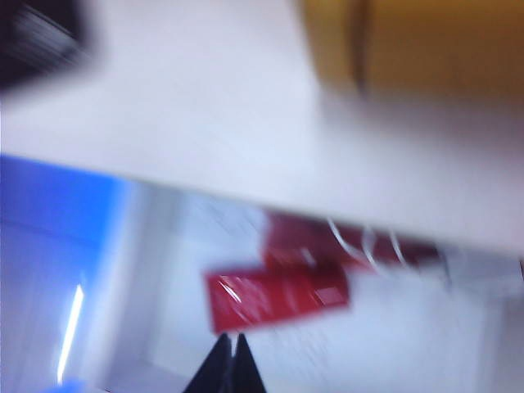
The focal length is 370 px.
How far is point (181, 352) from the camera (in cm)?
33.3
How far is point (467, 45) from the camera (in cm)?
9.9
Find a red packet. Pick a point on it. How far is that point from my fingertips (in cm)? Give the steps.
Where the fingertips would meet: pixel (231, 340), depth ≈ 9.6 cm
Red packet: pixel (246, 298), depth ≈ 30.6 cm
Forward = object depth − fingertip depth = 30.6 − 9.6 = 21.0 cm
Right of the fingertips ≈ -0.7 cm
Down from the fingertips ≈ 4.8 cm
Distance = √(forward² + right² + down²) = √(21.0² + (-0.7)² + 4.8²) = 21.6 cm
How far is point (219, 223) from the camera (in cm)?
33.6
